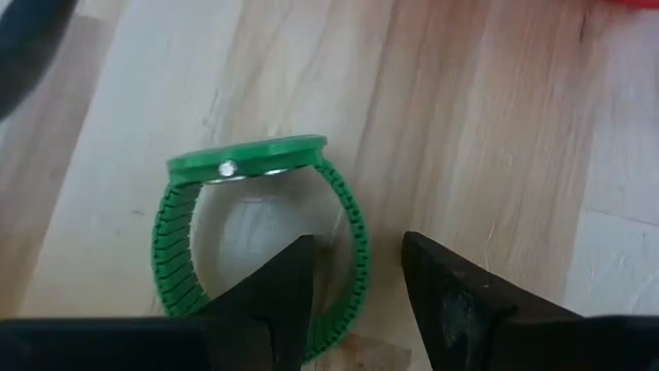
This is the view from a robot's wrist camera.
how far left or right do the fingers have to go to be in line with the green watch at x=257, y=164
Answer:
Left: 0.027 meters
